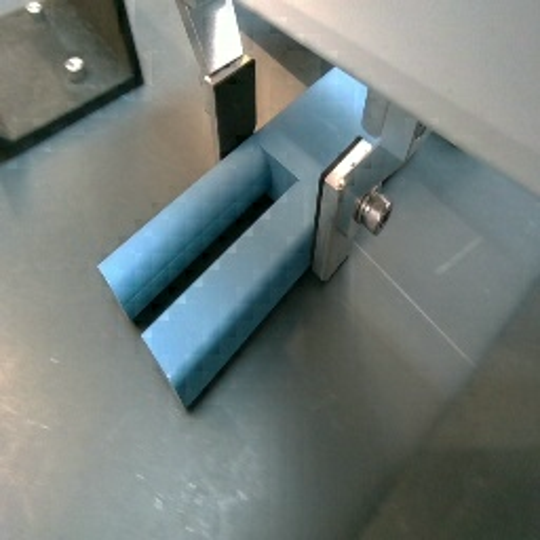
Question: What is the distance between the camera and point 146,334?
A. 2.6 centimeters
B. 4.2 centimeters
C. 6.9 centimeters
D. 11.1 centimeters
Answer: D.

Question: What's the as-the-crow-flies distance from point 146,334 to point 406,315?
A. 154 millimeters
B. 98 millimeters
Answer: B.

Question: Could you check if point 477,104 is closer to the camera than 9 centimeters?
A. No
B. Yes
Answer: B.

